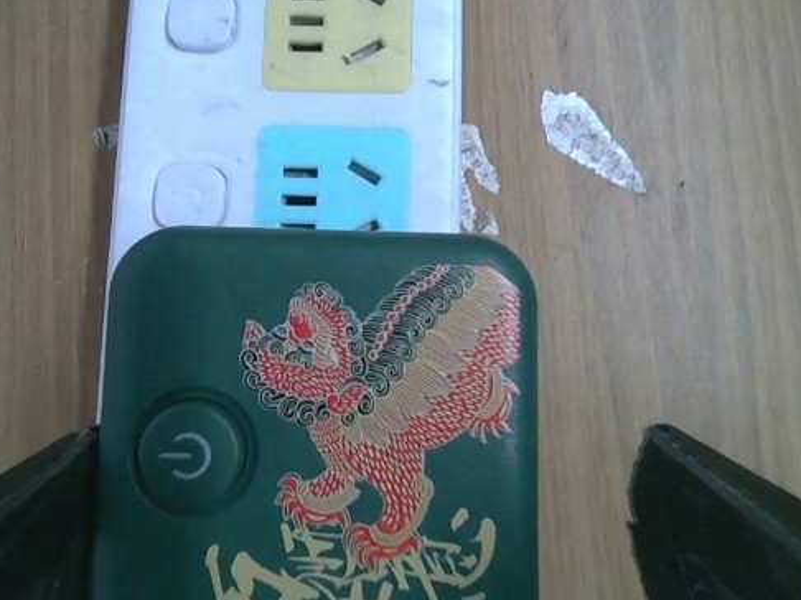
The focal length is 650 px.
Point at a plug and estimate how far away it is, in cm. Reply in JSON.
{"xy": [322, 431], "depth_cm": 7.9}
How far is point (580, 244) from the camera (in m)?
0.172
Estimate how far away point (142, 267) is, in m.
0.083
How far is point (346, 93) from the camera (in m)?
0.145
